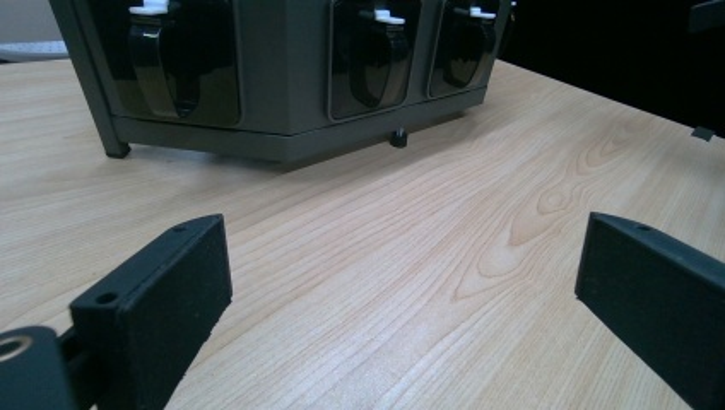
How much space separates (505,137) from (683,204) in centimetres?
15.9

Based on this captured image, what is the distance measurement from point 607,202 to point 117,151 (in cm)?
37.5

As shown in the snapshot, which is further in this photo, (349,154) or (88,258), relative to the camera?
(349,154)

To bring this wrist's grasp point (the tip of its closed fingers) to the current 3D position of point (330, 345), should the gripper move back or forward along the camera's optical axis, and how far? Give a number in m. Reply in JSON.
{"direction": "forward", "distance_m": 0.054}

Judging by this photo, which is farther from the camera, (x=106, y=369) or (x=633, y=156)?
(x=633, y=156)

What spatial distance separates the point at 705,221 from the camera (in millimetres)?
295

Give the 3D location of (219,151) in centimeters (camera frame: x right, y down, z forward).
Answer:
(-9.7, -3.7, 25.0)

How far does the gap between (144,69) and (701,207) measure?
425 millimetres

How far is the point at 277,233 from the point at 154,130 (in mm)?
111

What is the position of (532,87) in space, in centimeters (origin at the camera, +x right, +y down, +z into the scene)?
(24.4, -16.9, 53.1)

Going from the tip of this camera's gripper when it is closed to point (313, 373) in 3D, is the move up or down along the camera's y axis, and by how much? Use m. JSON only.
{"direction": "down", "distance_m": 0.063}

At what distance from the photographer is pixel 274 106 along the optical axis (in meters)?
0.229

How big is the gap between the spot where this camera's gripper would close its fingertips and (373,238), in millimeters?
118

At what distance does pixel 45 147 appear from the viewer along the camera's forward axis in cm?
26.1

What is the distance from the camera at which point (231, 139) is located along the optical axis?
24.4 cm

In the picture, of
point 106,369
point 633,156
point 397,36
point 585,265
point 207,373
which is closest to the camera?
point 106,369

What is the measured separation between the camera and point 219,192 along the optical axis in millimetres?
248

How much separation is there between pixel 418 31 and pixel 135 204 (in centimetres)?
22.5

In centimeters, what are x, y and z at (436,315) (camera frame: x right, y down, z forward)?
(3.8, 5.6, 18.9)

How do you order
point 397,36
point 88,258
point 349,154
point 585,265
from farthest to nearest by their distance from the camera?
point 349,154 → point 397,36 → point 88,258 → point 585,265

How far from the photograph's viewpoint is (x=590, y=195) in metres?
0.307

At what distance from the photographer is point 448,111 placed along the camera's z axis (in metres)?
0.360

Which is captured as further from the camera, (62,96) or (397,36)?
(62,96)

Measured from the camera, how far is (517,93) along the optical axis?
1.645 feet

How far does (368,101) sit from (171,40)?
0.416 ft

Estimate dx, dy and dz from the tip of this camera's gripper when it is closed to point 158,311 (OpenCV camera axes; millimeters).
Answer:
(-46, 11, -48)

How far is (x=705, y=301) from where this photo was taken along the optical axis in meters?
0.066
